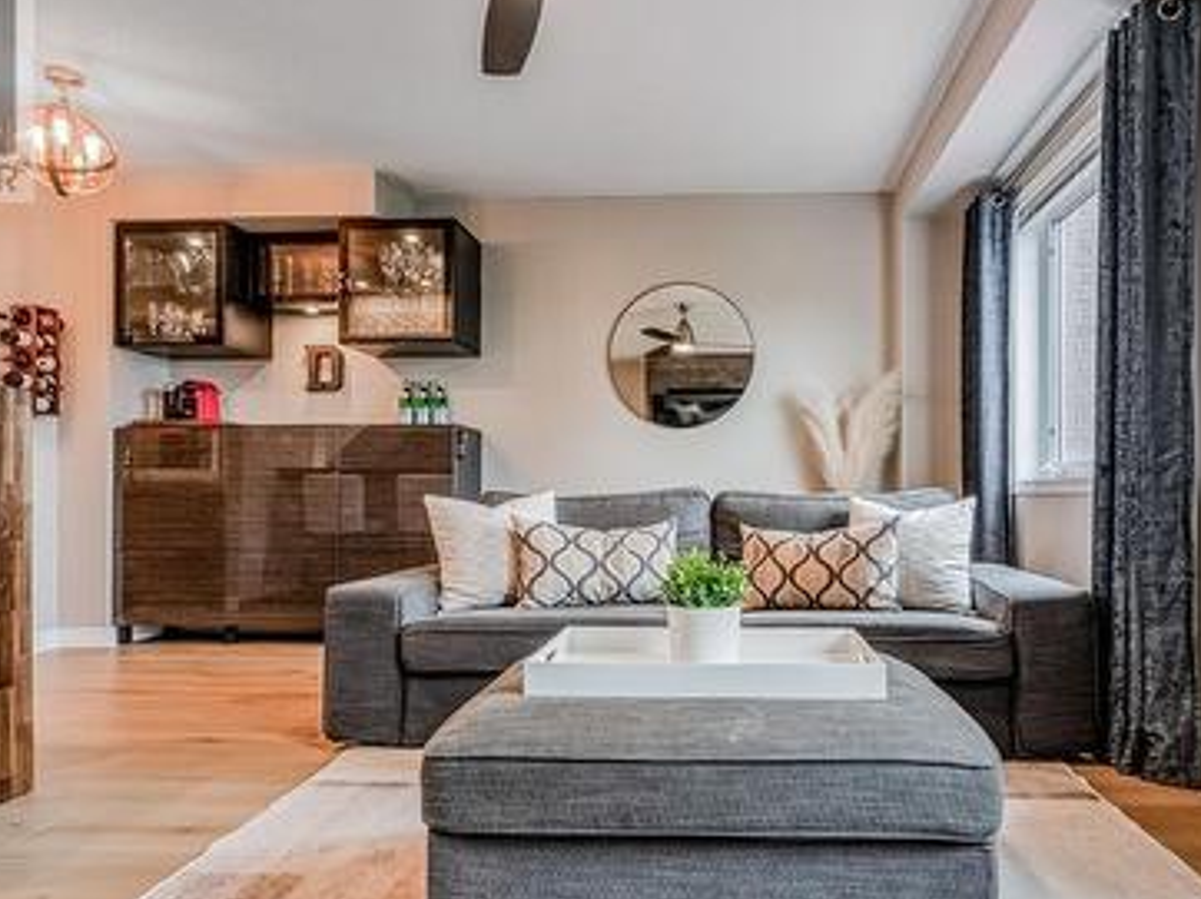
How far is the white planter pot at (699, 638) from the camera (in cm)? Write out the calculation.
Endpoints: (667, 631), (741, 631)
Actual size ≈ 15.4 cm
Size in pixels = 741 - 667 = 74 px
Focal length ≈ 1120 px
Distance from the camera = focal length · actual size / size in pixels = 1120 · 15.4 / 74 = 233.1 cm
